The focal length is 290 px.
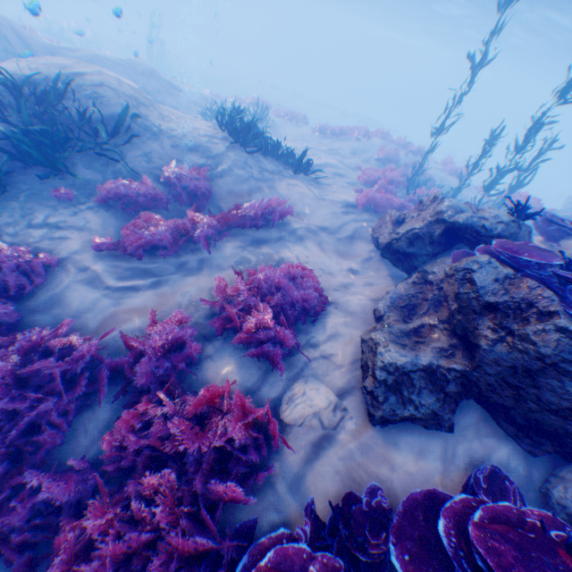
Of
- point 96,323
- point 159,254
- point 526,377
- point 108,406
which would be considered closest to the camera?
point 526,377

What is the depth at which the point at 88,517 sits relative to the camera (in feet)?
10.2

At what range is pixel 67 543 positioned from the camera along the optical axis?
3049 mm

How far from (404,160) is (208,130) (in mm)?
12350

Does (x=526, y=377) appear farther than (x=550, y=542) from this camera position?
Yes

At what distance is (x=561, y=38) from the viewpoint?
26.6 metres

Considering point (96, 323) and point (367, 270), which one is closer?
point (96, 323)

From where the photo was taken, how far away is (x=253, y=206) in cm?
722

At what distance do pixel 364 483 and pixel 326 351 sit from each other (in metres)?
1.84

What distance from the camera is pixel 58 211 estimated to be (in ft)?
18.7

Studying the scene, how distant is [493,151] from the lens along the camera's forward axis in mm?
71312

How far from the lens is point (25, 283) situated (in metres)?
4.56

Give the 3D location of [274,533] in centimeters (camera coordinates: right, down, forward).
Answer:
(-12, 259, 300)

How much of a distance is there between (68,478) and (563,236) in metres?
10.0

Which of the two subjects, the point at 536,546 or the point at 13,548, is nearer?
the point at 536,546

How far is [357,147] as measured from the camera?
17.2 metres

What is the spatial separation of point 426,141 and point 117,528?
186 feet

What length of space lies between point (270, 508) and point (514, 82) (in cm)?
8757

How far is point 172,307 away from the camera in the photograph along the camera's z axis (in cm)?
517

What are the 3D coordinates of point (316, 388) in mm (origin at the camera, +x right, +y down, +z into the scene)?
(450, 1493, 4172)

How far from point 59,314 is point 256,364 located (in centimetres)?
328

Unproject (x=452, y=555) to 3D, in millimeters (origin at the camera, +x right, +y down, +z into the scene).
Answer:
(1406, 2273, 2412)

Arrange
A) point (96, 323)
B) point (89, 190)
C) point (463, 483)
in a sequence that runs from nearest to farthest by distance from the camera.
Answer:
point (463, 483) → point (96, 323) → point (89, 190)
